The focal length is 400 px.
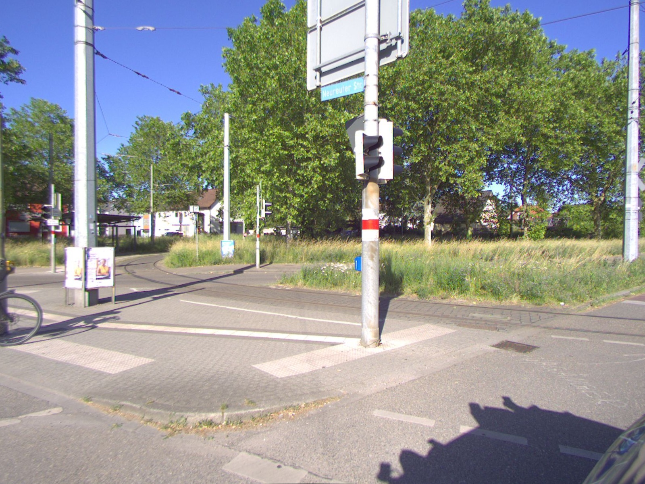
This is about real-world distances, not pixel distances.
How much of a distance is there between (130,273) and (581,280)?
1524 cm

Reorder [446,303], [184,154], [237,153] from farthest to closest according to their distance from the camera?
1. [184,154]
2. [237,153]
3. [446,303]

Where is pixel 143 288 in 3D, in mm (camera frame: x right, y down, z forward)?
(-5093, 1272, 11225)

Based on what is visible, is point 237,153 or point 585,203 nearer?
point 237,153

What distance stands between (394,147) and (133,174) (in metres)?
47.4

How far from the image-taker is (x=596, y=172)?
39728 mm

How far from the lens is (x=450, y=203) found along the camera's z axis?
165 feet

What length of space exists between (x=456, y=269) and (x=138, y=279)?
10340 mm

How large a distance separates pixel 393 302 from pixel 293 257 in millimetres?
11490

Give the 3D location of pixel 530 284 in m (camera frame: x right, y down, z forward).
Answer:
(4.75, 0.93, 9.29)

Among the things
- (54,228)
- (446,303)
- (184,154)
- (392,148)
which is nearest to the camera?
(392,148)

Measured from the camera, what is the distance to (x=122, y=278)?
46.6ft

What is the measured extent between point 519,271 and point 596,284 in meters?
1.70

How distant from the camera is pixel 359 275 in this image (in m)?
11.8

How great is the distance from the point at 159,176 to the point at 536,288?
4575cm

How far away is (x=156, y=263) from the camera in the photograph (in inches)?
838

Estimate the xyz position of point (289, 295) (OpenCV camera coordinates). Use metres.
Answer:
(-0.86, 1.30, 10.24)

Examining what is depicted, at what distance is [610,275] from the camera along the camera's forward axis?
1002 centimetres

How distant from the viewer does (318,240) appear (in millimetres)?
21505

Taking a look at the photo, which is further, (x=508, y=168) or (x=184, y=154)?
(x=508, y=168)

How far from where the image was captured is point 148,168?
4630 centimetres

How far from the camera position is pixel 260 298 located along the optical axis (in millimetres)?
9621
